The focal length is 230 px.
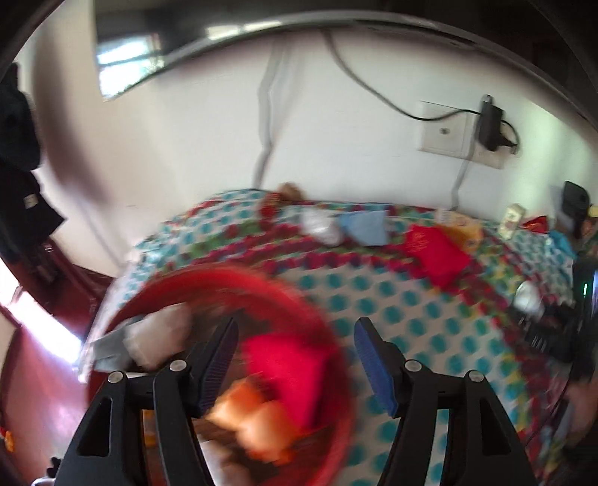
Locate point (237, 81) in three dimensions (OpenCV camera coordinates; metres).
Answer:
(-0.095, -0.290, 0.287)

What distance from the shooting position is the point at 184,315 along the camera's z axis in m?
0.253

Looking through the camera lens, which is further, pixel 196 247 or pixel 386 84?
pixel 196 247

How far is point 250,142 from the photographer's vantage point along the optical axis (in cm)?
37.0

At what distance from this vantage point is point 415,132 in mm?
285

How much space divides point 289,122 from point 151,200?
44.7cm

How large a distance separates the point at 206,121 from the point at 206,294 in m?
0.311

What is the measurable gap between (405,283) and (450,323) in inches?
3.26

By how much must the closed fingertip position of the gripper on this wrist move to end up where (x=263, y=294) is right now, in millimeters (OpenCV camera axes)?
(-39, 11, 151)

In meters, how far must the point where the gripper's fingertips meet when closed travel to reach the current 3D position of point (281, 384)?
0.085

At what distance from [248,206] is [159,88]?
319 mm

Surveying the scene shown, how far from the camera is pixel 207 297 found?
0.972ft

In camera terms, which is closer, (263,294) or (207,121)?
(263,294)

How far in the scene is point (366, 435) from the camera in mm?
161

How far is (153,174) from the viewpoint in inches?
18.34

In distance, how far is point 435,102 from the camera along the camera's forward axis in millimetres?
238

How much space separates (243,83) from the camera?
288 mm

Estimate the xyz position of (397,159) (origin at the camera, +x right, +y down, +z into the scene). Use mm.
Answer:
(170, -164, 329)

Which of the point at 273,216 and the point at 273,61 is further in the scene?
the point at 273,216

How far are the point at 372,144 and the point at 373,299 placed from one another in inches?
9.57

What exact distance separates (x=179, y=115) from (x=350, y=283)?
0.434m

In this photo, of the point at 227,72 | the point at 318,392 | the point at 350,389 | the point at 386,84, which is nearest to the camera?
the point at 318,392

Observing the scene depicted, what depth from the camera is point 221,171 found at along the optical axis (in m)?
0.429

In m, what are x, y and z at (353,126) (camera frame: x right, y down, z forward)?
(0.092, -0.207, 0.310)

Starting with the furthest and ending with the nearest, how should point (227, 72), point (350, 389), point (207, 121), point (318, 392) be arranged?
point (207, 121) > point (227, 72) > point (350, 389) > point (318, 392)

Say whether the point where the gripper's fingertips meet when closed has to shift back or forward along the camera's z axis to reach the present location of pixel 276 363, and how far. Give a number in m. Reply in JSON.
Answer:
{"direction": "forward", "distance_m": 0.043}

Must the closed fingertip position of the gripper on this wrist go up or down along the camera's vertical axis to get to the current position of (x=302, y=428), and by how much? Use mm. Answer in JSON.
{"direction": "down", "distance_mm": 93}
